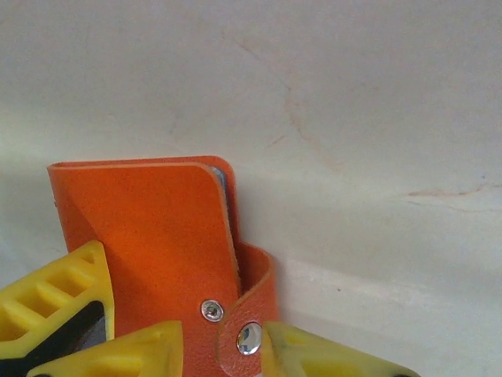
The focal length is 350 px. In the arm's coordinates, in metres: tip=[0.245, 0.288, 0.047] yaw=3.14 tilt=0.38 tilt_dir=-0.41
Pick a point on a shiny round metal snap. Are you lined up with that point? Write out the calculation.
Shiny round metal snap: pixel (249, 341)
Going straight down, the gripper lands at: (233, 316)
Offset right in the picture ~ 0.004 m
Offset up in the picture ~ -0.011 m
Picture right, in the arm's axes = (cos(yaw), sin(yaw)) = (cos(3.14), sin(3.14)) = (-1.000, 0.002)
Picture up, in the arm's axes = (-sin(yaw), cos(yaw)) = (-0.002, -1.000)
Move = offset right * picture right + offset up * picture up = 0.004 * (-1.000, 0.002) + (-0.011) * (-0.002, -1.000) = (-0.004, 0.011) m
Target = tip + move = (0.245, 0.288) + (-0.004, 0.011) = (0.241, 0.299) m
Length of the move = sqrt((-0.004)**2 + 0.011**2) = 0.012 m
Lined up (within 0.02 m)? 0.012 < 0.02, so yes
